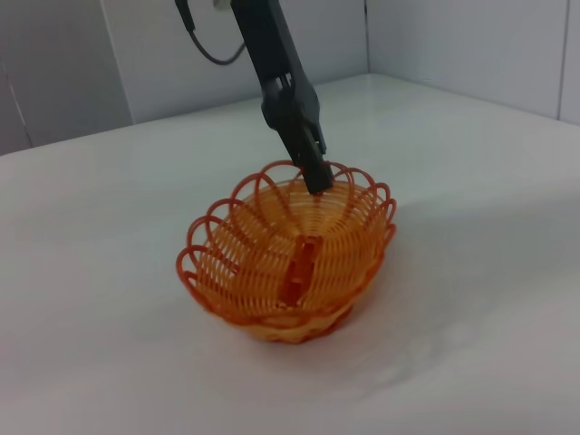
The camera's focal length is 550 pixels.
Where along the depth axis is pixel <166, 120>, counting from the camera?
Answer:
818 mm
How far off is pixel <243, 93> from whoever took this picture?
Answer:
882 mm
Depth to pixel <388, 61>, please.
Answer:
886 mm
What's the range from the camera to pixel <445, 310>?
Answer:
324 mm
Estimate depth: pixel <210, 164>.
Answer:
616 mm
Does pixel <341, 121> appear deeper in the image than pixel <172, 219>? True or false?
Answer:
true
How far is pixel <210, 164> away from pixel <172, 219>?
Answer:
140 mm
